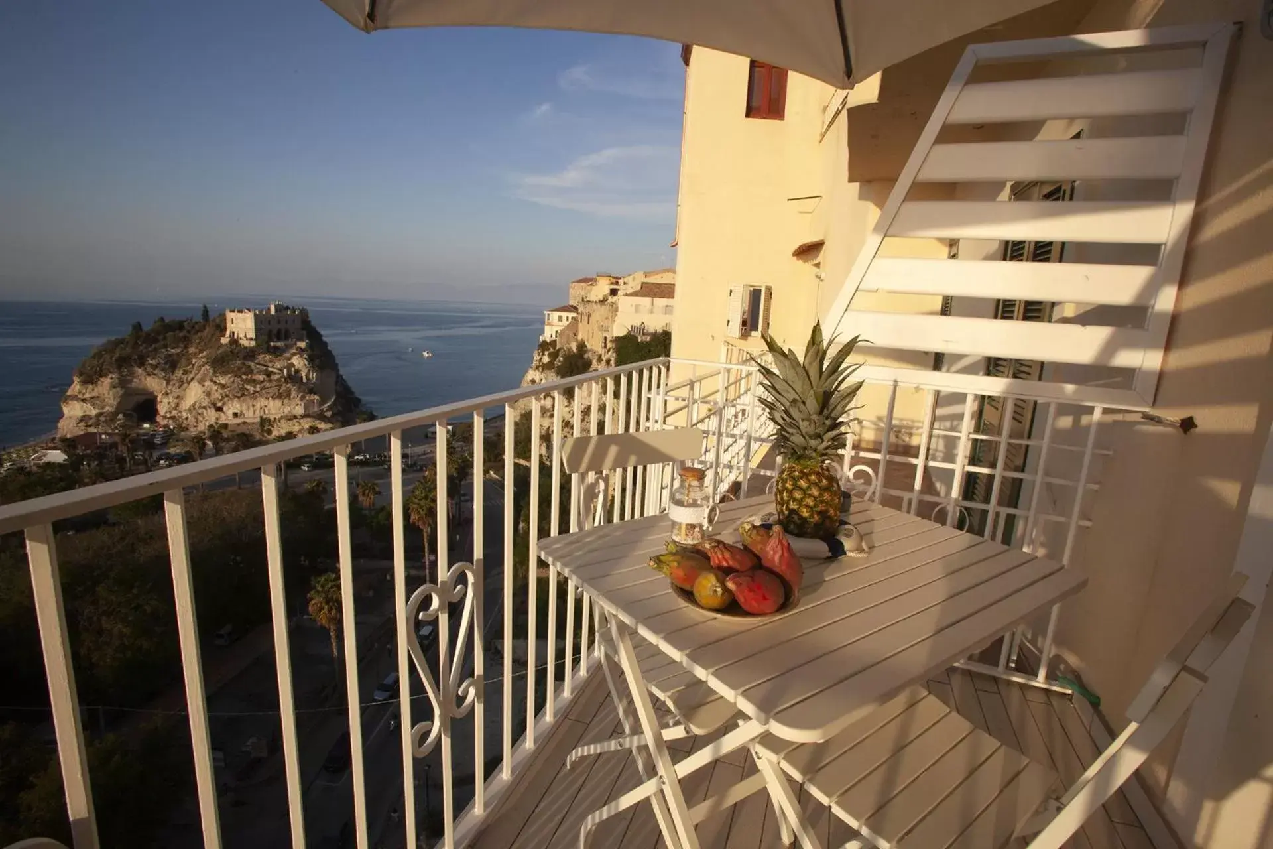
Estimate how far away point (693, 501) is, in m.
1.566
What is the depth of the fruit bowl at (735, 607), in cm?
127.0
